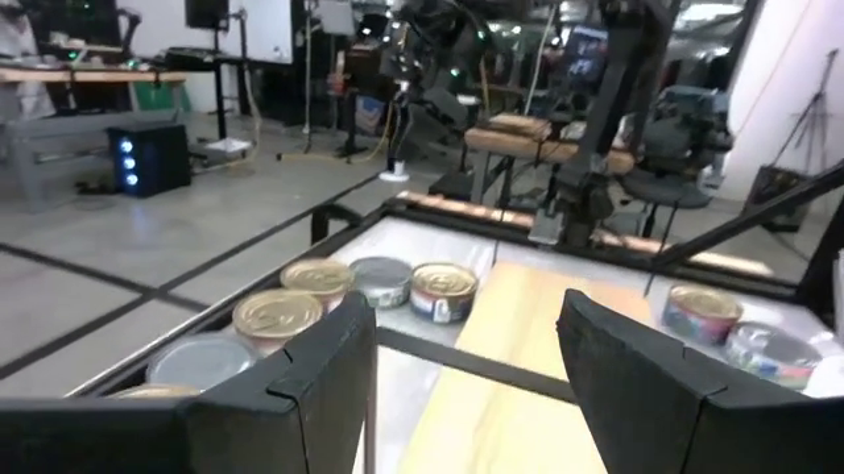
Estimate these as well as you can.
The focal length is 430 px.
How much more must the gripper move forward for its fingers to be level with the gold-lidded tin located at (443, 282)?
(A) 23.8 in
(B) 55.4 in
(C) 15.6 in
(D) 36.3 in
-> C
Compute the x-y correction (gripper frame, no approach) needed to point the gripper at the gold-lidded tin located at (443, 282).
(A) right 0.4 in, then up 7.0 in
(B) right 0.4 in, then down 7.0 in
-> B
